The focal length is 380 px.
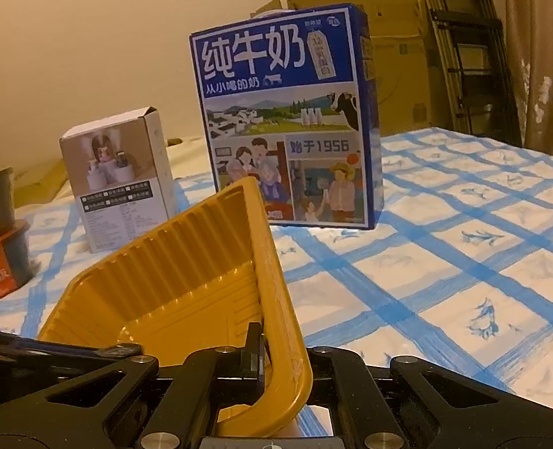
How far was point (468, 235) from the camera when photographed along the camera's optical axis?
42.0 centimetres

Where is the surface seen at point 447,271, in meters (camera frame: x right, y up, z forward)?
(0.173, -0.047, 0.357)

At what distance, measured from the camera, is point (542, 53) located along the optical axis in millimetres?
1251

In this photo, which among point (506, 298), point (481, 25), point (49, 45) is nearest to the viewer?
point (506, 298)

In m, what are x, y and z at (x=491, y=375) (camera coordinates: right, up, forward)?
(0.152, -0.105, 0.222)

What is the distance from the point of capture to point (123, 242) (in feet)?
1.76

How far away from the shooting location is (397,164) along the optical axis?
722 mm

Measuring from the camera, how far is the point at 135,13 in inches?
44.15

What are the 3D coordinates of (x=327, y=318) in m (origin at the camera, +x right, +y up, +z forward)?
(0.044, -0.082, 0.323)

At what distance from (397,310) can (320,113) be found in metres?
0.25

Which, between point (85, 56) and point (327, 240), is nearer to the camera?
point (327, 240)

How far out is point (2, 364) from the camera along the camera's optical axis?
0.319ft

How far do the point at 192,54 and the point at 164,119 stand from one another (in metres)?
0.85

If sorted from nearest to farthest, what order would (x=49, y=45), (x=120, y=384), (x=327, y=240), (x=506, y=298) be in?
1. (x=120, y=384)
2. (x=506, y=298)
3. (x=327, y=240)
4. (x=49, y=45)

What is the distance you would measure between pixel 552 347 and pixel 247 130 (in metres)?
0.43

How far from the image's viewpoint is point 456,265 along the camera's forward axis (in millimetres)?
365

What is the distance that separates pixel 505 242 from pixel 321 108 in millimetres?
271

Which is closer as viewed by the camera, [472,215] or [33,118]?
[472,215]

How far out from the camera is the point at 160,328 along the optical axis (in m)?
0.30

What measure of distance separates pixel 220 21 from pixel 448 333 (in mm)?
1301

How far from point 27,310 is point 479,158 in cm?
83.6

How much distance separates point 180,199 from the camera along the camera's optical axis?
0.71m
